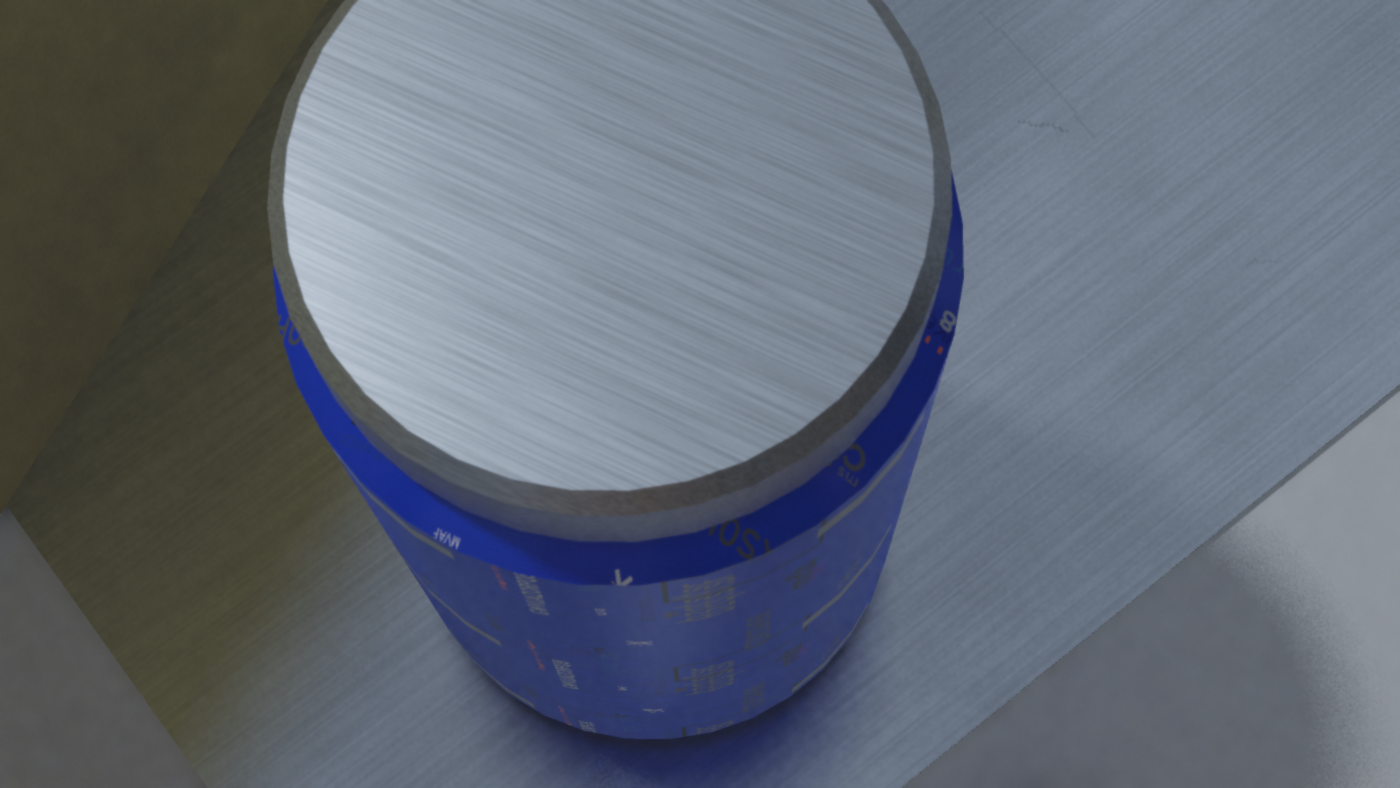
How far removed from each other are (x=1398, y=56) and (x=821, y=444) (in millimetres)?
202

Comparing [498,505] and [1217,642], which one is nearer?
[498,505]

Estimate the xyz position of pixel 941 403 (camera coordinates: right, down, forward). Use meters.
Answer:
(0.039, 0.002, 0.357)

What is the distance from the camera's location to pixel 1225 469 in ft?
1.157

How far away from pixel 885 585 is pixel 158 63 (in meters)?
0.137

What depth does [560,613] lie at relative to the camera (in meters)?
0.246

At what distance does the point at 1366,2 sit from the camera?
1.235ft

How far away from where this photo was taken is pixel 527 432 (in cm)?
21.3

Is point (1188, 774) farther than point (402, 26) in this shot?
Yes

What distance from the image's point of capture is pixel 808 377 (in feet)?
0.701

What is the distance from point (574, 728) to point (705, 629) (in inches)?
3.58

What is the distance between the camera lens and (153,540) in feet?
1.154

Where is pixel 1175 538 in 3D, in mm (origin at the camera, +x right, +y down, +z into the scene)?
(75, 23, 350)

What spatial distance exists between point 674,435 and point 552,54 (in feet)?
0.138

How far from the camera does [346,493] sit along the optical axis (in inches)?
13.92

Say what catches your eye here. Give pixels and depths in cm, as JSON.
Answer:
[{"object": "jar", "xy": [623, 327], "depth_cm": 21.5}]

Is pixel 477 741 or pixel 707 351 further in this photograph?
pixel 477 741

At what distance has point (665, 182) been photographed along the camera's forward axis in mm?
220
